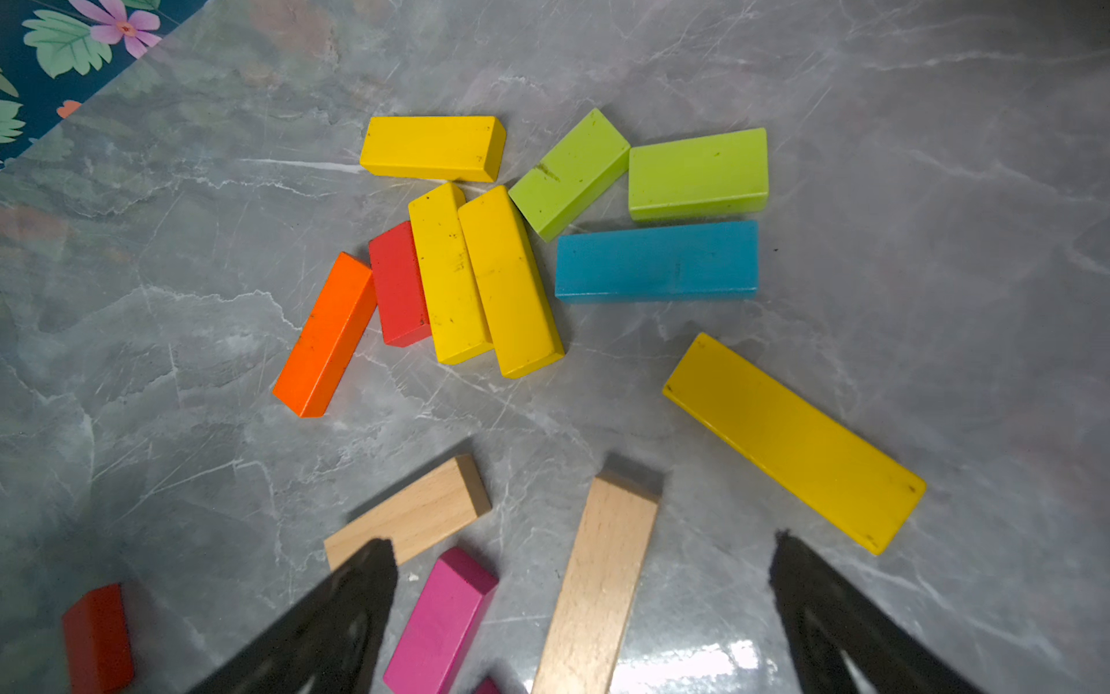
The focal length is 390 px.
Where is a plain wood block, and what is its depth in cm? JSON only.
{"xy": [618, 516], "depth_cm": 16.3}
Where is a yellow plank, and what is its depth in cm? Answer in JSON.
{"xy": [857, 487], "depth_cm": 14.1}
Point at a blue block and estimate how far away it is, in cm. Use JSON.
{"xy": [695, 261], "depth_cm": 17.0}
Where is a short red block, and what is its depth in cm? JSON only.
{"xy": [106, 671], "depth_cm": 24.3}
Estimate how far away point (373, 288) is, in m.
0.230
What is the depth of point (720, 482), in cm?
16.6
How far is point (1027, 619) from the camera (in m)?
0.131
